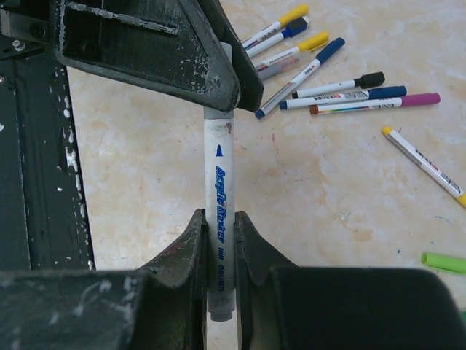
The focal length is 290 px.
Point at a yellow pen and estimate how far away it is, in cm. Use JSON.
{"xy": [259, 36], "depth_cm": 34.7}
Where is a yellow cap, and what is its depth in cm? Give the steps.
Pixel: (317, 40)
Endpoints: (299, 50), (328, 35)
Span in pixels = sqrt((328 - 299)**2 + (50 - 35)**2) = 33 px
Actual span ~ 4.0 cm
Distance = focal length * actual span / span in pixels = 290 * 4.0 / 33 = 35.2 cm
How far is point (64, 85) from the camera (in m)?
0.358
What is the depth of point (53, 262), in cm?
30.1
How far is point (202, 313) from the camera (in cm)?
8.1
